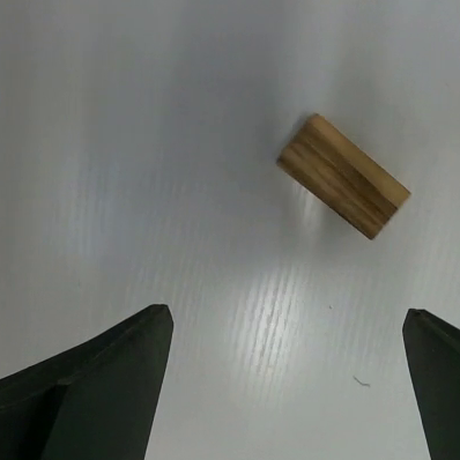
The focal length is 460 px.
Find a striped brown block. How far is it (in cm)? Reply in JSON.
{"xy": [320, 158], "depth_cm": 20.9}
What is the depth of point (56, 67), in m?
0.218
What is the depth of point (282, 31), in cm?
22.2
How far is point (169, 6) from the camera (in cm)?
21.6
